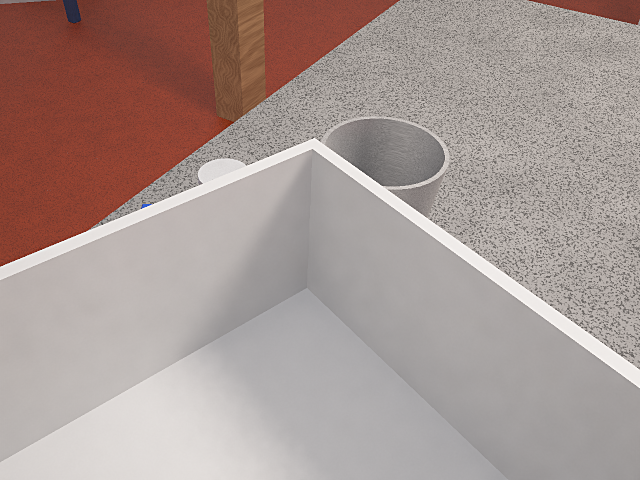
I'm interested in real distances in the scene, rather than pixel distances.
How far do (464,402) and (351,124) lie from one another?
19.2cm

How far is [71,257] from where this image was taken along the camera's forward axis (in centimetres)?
26.1

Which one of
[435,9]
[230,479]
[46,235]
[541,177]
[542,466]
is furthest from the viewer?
[46,235]

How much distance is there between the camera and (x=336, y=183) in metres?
0.32

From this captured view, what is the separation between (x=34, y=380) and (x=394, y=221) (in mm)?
199

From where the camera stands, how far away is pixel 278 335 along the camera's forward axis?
0.37 m

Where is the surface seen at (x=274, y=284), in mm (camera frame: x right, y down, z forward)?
(-30, 29, 377)

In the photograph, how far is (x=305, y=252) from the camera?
0.38 meters

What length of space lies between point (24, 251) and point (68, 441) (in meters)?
1.14

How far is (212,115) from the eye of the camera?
1.78 metres

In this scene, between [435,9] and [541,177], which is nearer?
[541,177]

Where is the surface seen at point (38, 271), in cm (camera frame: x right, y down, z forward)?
(-12.5, 1.4, 25.4)

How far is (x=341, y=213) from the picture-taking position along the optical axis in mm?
331

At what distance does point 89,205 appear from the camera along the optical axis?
1.44 meters

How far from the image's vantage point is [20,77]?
1.90 m

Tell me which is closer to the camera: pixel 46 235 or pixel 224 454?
pixel 224 454

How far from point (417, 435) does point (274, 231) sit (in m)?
0.14

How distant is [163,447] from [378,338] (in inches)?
5.49

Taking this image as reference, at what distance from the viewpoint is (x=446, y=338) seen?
0.30 meters

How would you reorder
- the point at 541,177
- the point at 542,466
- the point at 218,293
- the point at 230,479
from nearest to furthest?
the point at 542,466
the point at 230,479
the point at 218,293
the point at 541,177

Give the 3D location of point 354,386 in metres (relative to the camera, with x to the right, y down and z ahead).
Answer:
(0.021, 0.089, 0.348)

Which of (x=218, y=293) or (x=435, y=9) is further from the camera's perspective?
(x=435, y=9)
